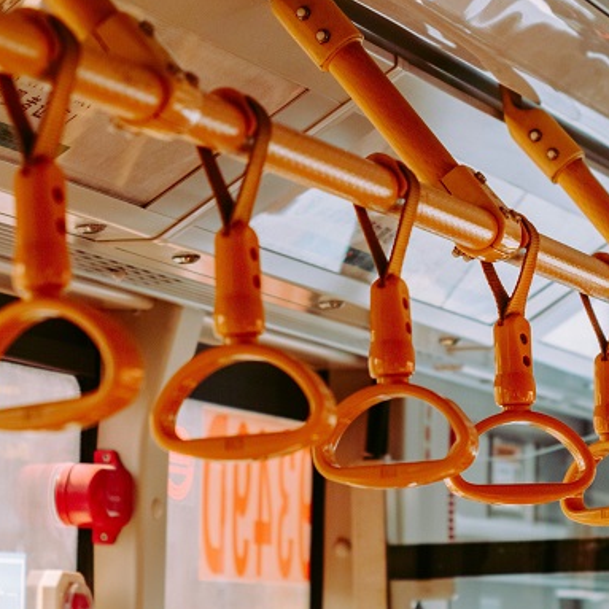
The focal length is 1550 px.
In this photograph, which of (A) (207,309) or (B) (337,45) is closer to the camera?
(B) (337,45)

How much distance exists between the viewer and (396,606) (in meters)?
4.52

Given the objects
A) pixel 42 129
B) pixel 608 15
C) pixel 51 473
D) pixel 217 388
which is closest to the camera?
pixel 42 129

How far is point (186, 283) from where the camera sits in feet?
10.7

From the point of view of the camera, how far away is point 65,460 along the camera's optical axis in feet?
12.0

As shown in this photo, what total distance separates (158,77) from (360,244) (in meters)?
1.85

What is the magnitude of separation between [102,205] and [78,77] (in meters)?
1.40

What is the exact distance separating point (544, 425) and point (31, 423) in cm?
76

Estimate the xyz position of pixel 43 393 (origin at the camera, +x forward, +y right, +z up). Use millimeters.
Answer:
(3607, -606, -207)

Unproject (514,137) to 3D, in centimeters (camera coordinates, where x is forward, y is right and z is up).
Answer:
(268, 37, 29)

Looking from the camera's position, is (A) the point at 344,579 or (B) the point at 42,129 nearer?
(B) the point at 42,129

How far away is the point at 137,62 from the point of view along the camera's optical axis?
4.63ft

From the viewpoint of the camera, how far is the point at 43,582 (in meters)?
3.46

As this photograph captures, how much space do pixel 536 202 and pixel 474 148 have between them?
37 cm

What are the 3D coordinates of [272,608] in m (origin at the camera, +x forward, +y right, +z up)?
(4.43, -0.09, -0.87)

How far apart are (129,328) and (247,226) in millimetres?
2237

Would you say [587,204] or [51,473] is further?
[51,473]

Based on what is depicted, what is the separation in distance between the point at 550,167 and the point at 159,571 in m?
1.55

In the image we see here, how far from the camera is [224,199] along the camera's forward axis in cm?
145

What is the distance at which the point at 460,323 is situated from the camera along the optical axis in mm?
3815

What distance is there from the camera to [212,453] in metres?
1.46

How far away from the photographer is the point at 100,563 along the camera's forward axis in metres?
3.64

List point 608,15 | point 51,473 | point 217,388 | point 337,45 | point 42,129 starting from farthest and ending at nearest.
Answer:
point 217,388 → point 51,473 → point 608,15 → point 337,45 → point 42,129
